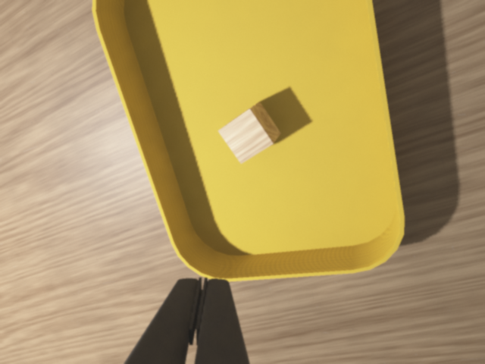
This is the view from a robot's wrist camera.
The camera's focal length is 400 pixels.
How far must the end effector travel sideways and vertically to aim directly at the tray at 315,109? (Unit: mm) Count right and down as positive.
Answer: (+62, -7)
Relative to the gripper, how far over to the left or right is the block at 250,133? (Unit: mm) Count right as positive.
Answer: +14
